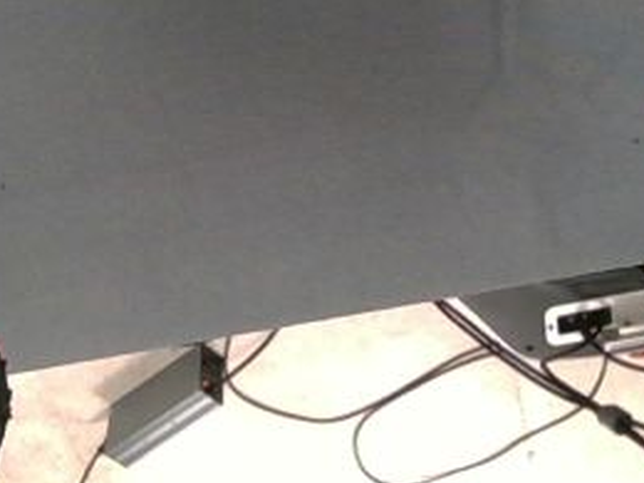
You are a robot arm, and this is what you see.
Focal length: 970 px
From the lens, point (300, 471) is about 168.2 centimeters away.
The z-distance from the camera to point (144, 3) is 20.9 centimeters.
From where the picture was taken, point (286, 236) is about 25.2 centimeters away.
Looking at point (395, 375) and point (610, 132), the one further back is point (395, 375).
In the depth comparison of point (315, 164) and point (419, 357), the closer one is point (315, 164).
